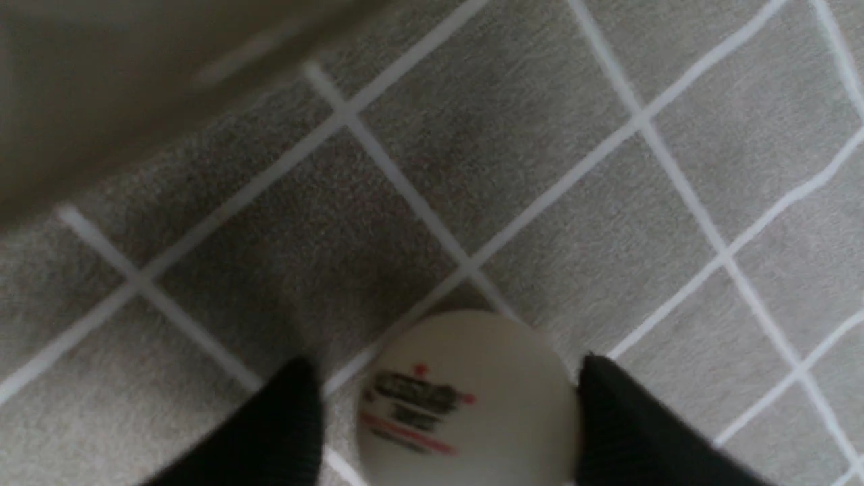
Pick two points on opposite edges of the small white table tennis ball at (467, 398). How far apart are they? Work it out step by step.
Actual size ≈ 3.6 cm
Opposite edges: (359, 398), (576, 398)
Apparent size = 576 - 359 = 217 px
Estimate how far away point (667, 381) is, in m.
0.134
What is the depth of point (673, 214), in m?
0.124
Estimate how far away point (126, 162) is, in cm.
10.2
